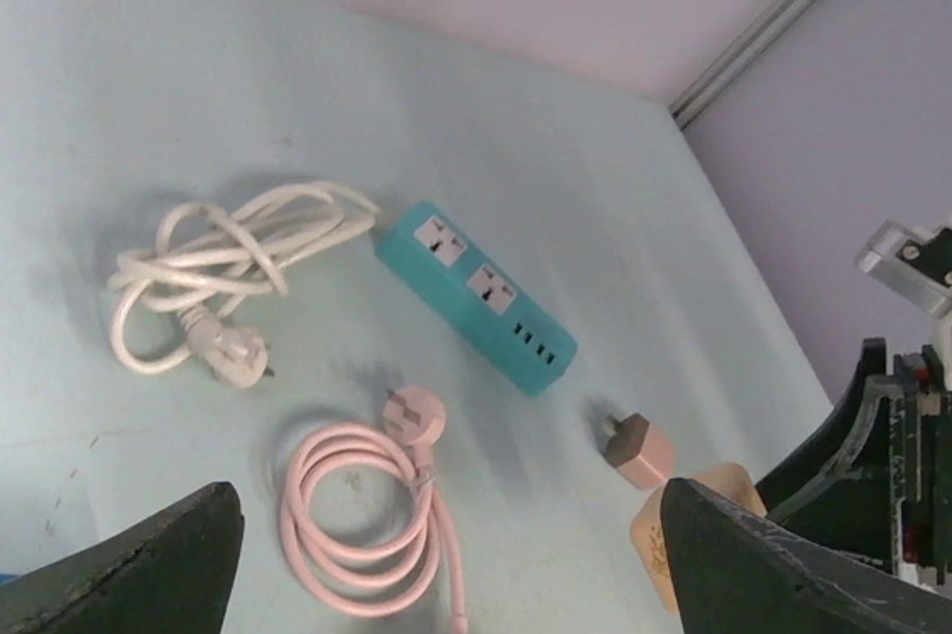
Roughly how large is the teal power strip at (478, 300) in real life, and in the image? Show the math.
Physical span ≈ 15.5 cm
Opposite edges: (397, 223), (559, 376)
Span in the image = √((559 - 397)² + (376 - 223)²) = 223 px
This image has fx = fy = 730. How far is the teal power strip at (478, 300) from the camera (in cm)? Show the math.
Distance = focal length · physical span / span in the image = 730 · 15.5 / 223 = 50.7 cm
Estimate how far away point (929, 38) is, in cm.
74.7
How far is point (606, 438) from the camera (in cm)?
55.8
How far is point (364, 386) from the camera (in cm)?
45.6
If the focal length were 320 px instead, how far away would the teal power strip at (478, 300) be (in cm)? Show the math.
Distance = focal length · physical span / span in the image = 320 · 15.5 / 223 = 22.2 cm
